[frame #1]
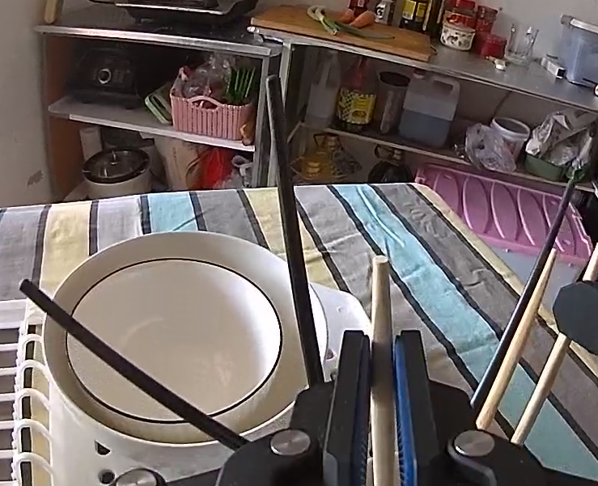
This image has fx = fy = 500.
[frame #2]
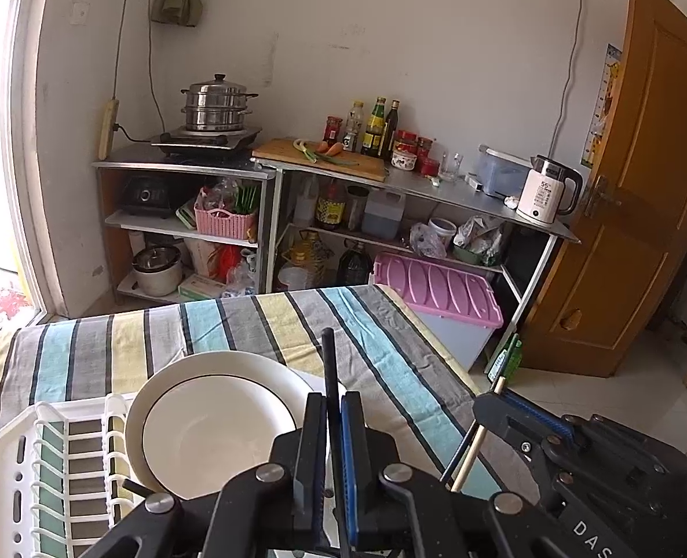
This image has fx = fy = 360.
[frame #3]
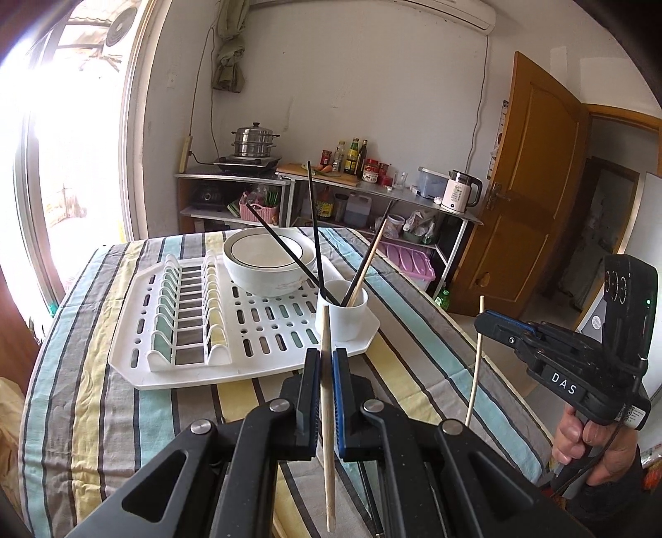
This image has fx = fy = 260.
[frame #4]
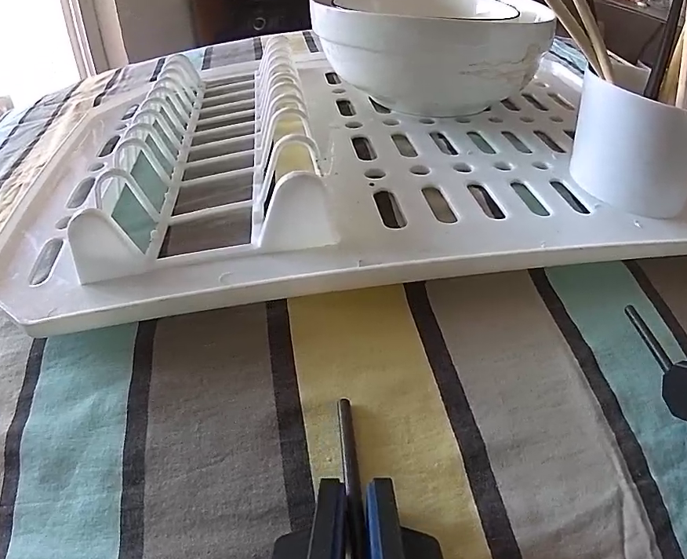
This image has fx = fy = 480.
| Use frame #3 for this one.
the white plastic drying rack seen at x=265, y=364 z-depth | 29.9 cm |
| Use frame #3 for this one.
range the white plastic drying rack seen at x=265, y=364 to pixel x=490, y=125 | 204.2 cm |
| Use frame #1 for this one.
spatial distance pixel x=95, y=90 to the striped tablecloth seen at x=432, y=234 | 125.5 cm |
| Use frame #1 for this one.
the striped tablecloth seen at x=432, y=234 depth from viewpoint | 49.9 cm |
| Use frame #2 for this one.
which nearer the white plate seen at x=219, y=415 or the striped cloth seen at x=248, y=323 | the white plate |
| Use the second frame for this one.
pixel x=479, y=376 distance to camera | 145.9 cm |
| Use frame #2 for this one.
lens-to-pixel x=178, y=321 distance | 42.1 cm |
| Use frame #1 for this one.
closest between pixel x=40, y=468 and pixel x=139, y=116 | pixel x=40, y=468 |
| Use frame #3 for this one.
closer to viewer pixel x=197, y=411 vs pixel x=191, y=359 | pixel x=197, y=411 |
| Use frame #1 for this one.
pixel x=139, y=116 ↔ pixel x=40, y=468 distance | 124.8 cm |
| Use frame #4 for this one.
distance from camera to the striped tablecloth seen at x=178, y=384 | 15.4 cm |
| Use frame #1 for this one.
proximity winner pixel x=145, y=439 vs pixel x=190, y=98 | pixel x=145, y=439 |
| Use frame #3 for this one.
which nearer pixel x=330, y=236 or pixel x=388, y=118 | pixel x=330, y=236 |
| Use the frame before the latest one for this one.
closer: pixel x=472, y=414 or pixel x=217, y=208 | pixel x=472, y=414 |
